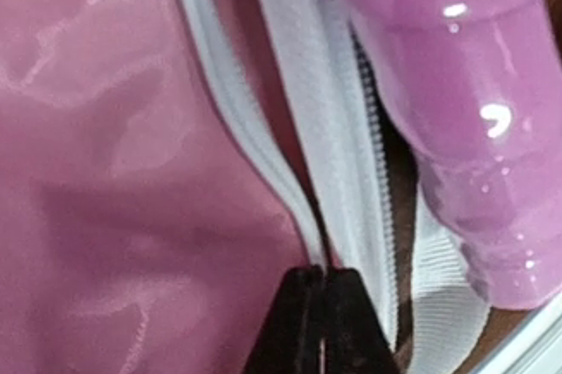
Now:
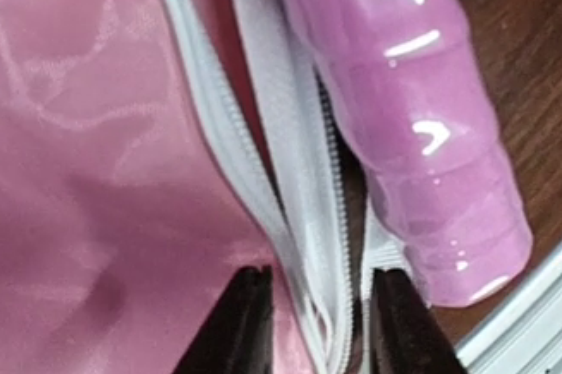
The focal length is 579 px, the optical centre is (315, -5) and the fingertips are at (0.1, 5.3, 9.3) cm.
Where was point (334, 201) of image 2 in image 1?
[377, 192]
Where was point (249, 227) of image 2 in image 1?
[272, 221]
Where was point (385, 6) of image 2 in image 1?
out of view
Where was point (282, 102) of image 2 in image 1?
[313, 78]
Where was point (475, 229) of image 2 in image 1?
[546, 222]
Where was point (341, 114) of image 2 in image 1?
[387, 89]
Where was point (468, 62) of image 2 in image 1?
[542, 22]
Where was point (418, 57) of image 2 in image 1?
[484, 17]
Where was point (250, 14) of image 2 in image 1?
out of view
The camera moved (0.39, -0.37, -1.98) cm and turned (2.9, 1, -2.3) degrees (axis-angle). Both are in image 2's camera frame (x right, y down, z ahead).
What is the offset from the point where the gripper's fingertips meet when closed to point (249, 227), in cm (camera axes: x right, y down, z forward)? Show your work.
Match in image 1: (272, 221)
Lens distortion: too large to triangulate
Depth by eye ~ 10.6 cm
Right of the camera ~ -1.3 cm
Down from the camera ~ 4.5 cm
From the fingertips = (right, down, depth) - fingertips = (-1.3, 4.5, 10.6) - (0.1, 5.3, 9.3) = (-1.4, -0.8, 1.3) cm
Is that point where the fingertips would close? maybe
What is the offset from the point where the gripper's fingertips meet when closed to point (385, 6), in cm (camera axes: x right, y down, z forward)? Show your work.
Match in image 1: out of view, so can't triangulate
Depth by eye ~ 8.8 cm
Right of the camera = (x - centre x) * depth / focal length = (385 - 315) * 8.8 / 579 = 1.1 cm
Down from the camera = (y - centre y) * depth / focal length = (6 - (-5)) * 8.8 / 579 = 0.2 cm
From the fingertips = (right, down, depth) - fingertips = (1.1, 0.2, 8.8) - (0.1, 5.3, 9.3) = (1.0, -5.1, -0.5) cm
Is that point where the fingertips would close? no
